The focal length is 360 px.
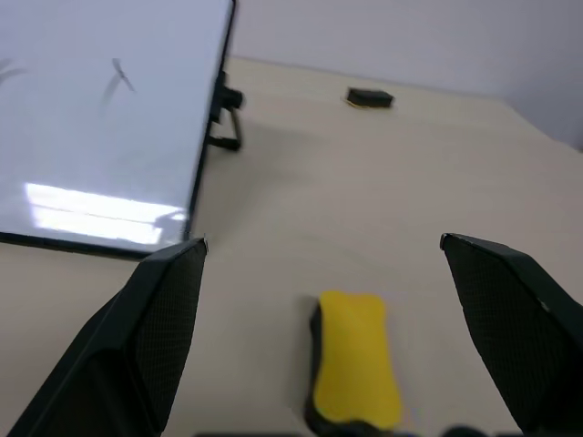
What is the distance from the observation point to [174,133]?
23.9 centimetres

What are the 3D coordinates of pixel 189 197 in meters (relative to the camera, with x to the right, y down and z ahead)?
(-0.063, -0.013, 0.231)

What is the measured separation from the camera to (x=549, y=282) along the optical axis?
6.9 cm

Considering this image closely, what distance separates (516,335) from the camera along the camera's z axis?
7.1cm

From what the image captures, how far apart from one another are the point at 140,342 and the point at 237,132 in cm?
28.6

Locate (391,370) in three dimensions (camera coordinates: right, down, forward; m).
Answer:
(0.051, 0.074, 0.175)

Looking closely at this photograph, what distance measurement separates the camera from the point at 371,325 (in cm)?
18.7

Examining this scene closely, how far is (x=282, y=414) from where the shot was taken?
0.155m

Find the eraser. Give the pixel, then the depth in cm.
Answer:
[353,368], 16.8 cm

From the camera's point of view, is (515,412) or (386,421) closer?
(515,412)

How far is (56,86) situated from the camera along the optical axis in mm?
235

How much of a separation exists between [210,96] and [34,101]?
11.3 centimetres

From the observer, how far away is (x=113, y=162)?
0.229 meters

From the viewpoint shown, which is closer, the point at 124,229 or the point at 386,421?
the point at 386,421

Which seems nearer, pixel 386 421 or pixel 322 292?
pixel 386 421

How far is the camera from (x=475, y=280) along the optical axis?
0.088 m
